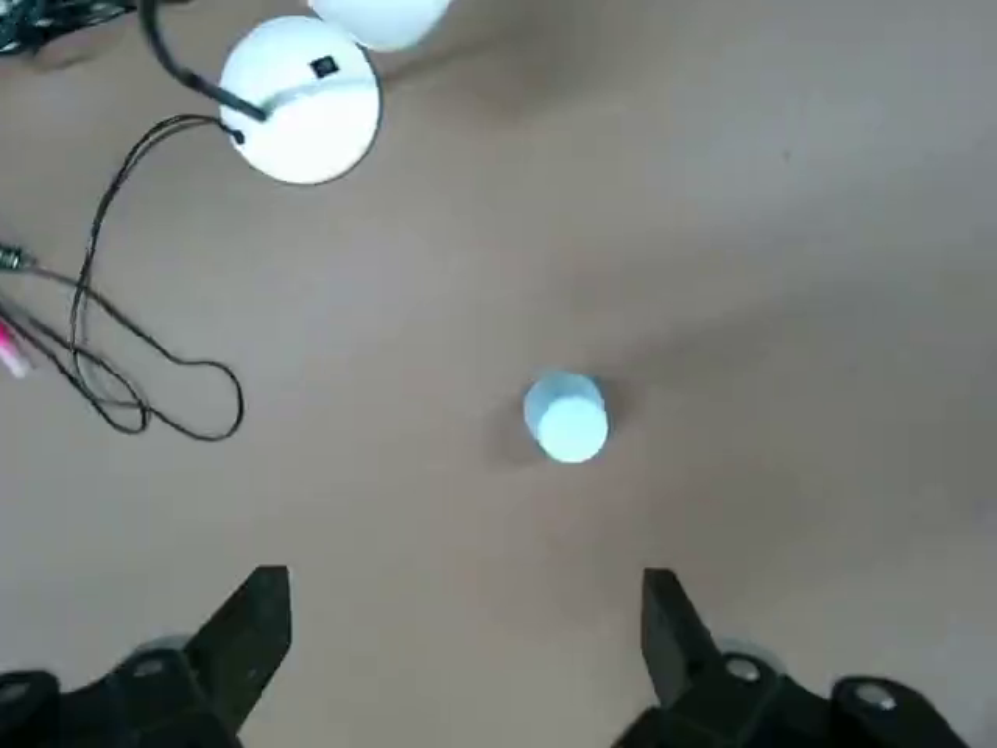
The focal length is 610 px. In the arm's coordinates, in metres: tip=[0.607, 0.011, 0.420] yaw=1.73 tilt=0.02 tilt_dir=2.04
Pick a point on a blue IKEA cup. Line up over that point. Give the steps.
Blue IKEA cup: at (567, 418)
Spot straight below the gripper: (492, 381)
Offset right in the picture ≈ 0.063 m
Offset up in the picture ≈ -0.020 m
Picture right, in the arm's axes = (cos(yaw), sin(yaw)) = (cos(1.73), sin(1.73)) = (-0.159, 0.987)
Picture up, in the arm's axes = (-sin(yaw), cos(yaw)) = (-0.987, -0.159)
Move = offset right × picture right + offset up × picture up = 0.063 × (-0.159, 0.987) + (-0.020) × (-0.987, -0.159) = (0.010, 0.065) m
New position = tip + move = (0.607, 0.011) + (0.010, 0.065) = (0.617, 0.076) m
Length of the move = √(0.010² + 0.065²) = 0.066 m
Already lined up (within 0.02 m)? 0.066 ≥ 0.02, so no
